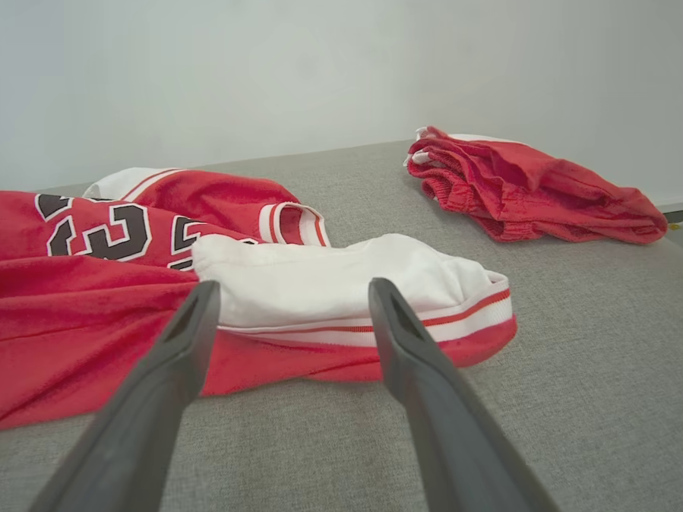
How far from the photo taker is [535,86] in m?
0.696

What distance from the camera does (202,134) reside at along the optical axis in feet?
2.014

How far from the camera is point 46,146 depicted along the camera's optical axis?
566 millimetres

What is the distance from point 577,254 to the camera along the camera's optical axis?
0.961 feet

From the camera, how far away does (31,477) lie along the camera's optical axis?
0.518 feet

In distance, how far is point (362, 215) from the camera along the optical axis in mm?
332

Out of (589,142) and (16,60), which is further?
(589,142)

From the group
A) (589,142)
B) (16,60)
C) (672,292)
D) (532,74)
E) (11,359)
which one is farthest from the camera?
(589,142)

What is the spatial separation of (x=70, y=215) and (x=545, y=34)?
2.443 feet

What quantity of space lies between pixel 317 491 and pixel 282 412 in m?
0.042

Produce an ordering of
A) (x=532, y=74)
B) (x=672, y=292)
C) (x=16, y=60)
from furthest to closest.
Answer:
(x=532, y=74)
(x=16, y=60)
(x=672, y=292)

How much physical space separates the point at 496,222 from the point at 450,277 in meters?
0.132

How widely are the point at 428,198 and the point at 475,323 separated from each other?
0.634 feet

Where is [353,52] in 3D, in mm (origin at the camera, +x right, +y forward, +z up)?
(18, 607, 320)

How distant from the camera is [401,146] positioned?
19.63 inches

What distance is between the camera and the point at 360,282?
0.645ft

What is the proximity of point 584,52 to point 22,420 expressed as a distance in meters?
0.891

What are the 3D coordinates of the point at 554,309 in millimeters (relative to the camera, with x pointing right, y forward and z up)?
(135, 246, -34)

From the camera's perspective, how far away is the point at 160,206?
26.8 cm

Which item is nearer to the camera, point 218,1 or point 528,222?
point 528,222

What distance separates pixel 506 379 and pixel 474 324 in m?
0.047

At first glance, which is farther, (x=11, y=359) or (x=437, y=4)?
(x=437, y=4)

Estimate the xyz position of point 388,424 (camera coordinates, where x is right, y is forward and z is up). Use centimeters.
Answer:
(2.4, 18.4, -8.4)
